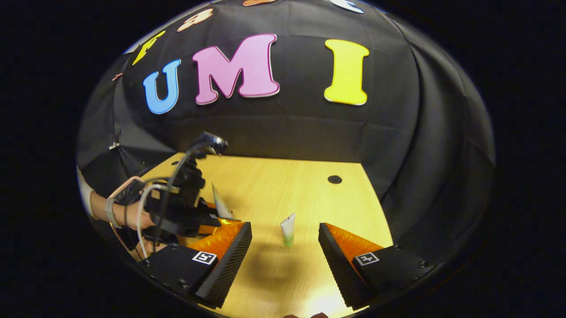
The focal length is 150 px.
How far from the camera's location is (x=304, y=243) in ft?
0.89

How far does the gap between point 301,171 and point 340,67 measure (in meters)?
0.45

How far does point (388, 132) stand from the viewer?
1.400 ft

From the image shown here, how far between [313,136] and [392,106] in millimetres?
343

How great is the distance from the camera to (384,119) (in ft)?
1.32

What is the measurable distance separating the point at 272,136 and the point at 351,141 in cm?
31.3

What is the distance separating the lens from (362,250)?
0.08 metres

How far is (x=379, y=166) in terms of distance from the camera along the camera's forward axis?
53.4 cm

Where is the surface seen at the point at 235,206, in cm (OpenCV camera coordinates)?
(-14.8, 15.1, 39.7)

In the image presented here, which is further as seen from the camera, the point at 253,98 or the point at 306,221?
the point at 253,98

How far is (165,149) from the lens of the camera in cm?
75.4

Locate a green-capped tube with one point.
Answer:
[287,229]

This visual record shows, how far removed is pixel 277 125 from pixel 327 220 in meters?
0.41

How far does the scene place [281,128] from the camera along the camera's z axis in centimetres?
52.2

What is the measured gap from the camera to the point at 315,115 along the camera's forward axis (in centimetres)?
46.3

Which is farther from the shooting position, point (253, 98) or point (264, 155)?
point (264, 155)

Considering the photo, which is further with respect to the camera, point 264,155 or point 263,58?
point 264,155

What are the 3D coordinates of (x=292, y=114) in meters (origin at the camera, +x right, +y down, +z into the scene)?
(0.030, -0.194, 0.474)
